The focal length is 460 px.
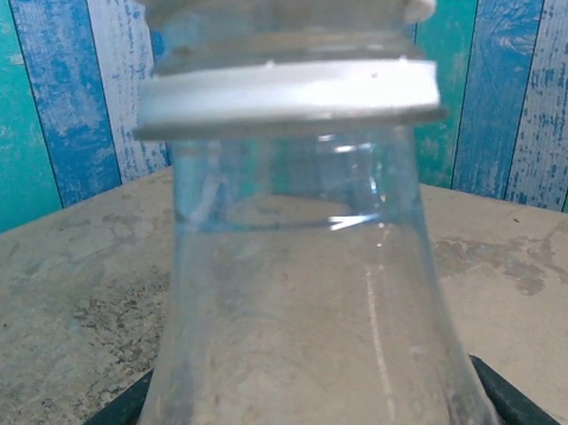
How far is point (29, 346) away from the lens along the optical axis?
37.0 cm

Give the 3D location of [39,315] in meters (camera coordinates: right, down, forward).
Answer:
(-0.208, 0.088, 0.405)

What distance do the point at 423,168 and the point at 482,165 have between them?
0.091 meters

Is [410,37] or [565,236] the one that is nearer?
[565,236]

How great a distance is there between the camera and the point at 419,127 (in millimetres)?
709

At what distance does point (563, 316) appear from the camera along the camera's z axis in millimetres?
387

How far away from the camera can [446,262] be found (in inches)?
18.64

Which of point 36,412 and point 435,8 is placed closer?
point 36,412

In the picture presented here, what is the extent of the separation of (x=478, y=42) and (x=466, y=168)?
0.599 feet

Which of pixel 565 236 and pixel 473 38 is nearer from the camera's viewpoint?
pixel 565 236

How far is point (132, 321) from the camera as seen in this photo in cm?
39.6

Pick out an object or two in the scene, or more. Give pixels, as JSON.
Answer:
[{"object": "clear bottle", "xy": [302, 328]}]

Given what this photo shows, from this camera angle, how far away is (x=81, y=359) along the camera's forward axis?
0.356 metres

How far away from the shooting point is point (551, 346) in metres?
0.354

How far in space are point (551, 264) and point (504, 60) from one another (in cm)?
29.9

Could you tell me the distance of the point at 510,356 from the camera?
0.345 m

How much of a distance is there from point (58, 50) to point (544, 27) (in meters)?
0.606

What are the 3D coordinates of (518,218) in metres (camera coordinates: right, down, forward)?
(0.298, 0.007, 0.567)
